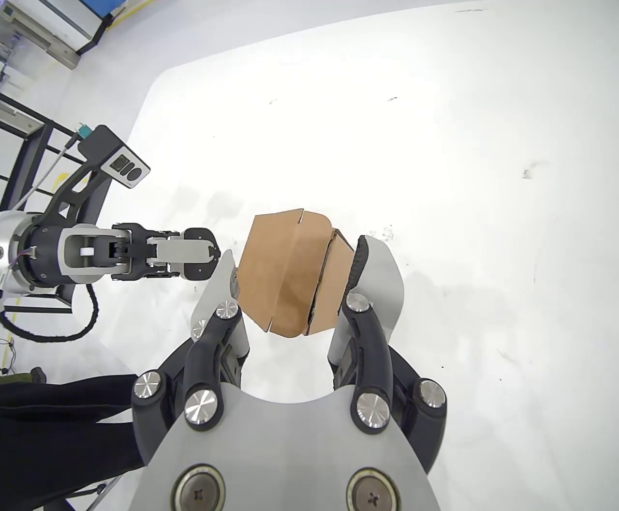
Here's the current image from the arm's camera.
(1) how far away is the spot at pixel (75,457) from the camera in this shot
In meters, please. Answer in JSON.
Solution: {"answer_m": 0.549}
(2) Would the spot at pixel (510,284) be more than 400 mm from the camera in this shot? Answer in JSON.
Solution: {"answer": false}
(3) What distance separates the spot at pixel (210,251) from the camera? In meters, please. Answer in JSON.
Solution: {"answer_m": 0.211}
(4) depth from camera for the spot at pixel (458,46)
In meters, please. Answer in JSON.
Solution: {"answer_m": 0.245}
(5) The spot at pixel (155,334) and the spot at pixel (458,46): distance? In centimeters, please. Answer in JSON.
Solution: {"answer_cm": 56.0}
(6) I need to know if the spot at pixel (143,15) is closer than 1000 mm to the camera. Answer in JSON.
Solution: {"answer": false}
